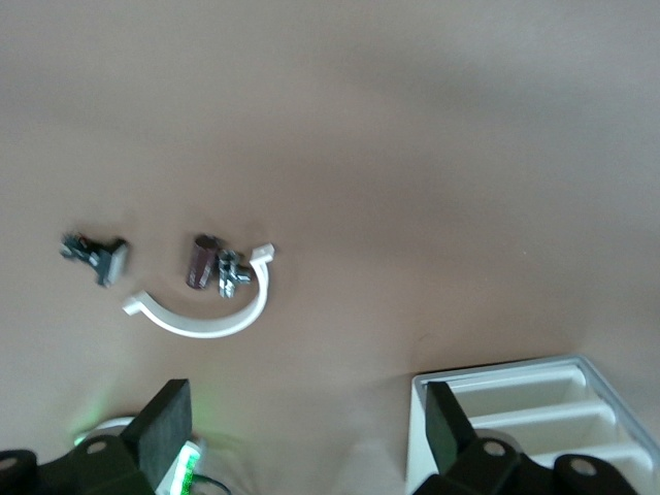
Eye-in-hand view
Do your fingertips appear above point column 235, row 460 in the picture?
Yes

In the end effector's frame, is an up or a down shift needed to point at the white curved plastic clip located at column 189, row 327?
Down

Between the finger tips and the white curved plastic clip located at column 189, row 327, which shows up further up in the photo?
The white curved plastic clip located at column 189, row 327

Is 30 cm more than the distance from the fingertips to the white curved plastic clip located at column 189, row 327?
No

